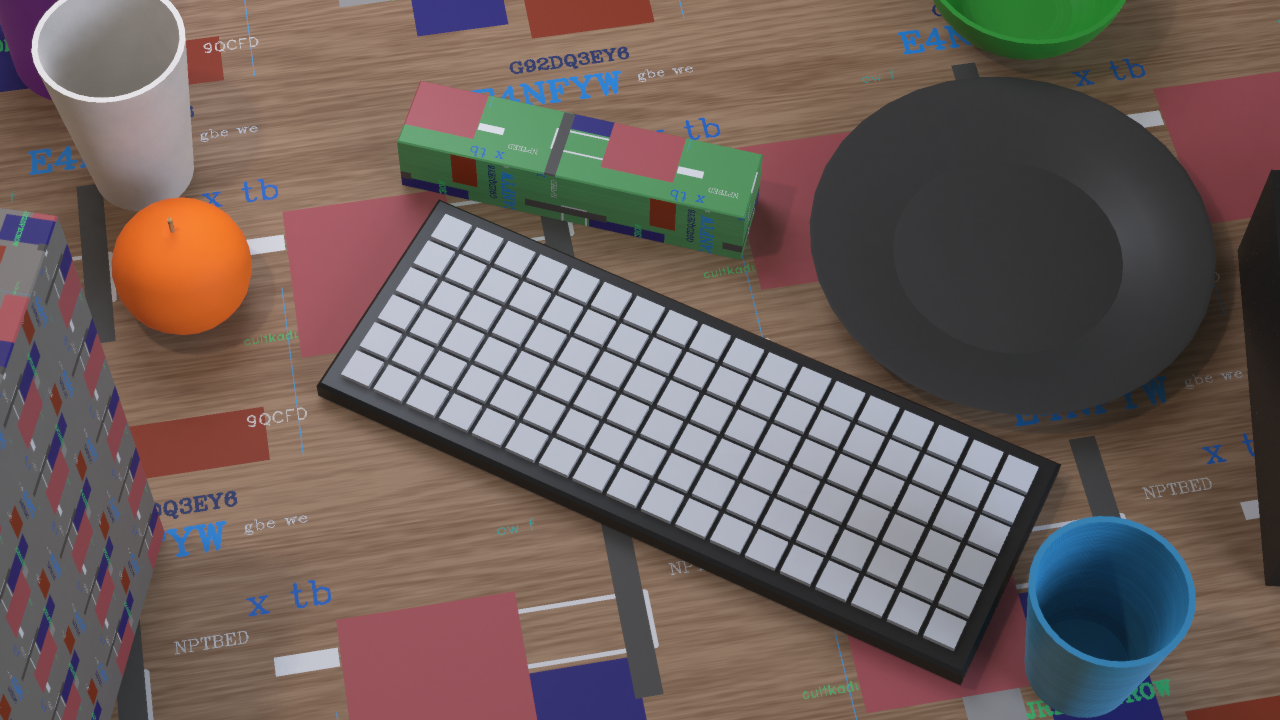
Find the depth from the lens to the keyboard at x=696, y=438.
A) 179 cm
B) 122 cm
B)

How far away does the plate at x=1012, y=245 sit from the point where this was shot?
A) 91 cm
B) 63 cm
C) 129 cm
C)

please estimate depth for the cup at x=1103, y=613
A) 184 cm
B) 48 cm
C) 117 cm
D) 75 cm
C)

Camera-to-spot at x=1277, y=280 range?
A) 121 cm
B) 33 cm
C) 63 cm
A)

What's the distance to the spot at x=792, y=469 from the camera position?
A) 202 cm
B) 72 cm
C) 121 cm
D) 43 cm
C)

